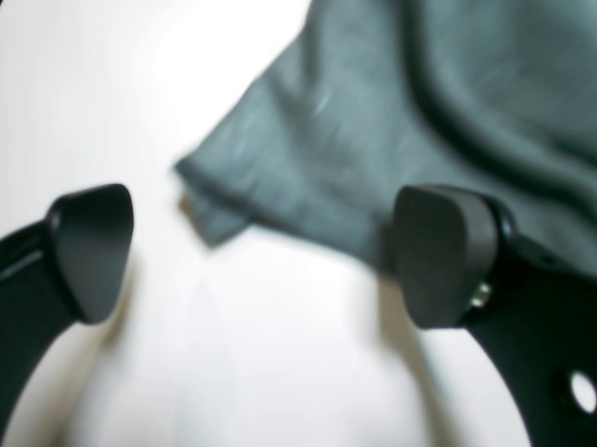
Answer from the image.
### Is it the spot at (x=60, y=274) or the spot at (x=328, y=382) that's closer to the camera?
The closer one is the spot at (x=60, y=274).

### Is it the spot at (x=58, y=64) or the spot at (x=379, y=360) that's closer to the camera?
The closer one is the spot at (x=379, y=360).

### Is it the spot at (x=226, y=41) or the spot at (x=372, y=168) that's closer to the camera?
The closer one is the spot at (x=372, y=168).

